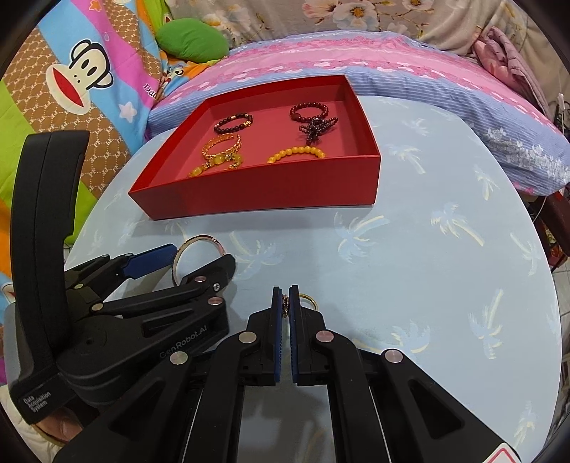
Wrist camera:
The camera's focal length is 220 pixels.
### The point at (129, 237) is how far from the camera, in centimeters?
23 cm

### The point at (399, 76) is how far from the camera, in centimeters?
29 cm

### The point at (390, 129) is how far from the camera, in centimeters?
24 cm

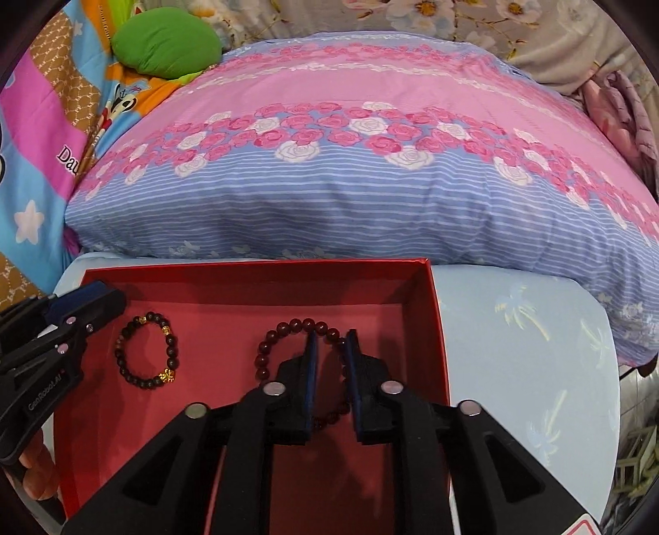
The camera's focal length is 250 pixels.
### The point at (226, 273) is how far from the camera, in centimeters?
13 cm

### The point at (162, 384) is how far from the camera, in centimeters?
14 cm

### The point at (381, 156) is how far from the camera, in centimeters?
18 cm

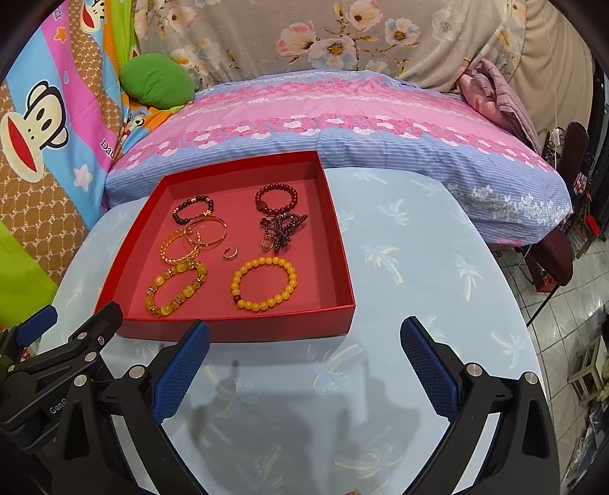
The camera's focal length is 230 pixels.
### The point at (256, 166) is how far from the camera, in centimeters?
32 cm

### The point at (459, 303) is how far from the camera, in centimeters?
20 cm

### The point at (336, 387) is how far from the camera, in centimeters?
16 cm

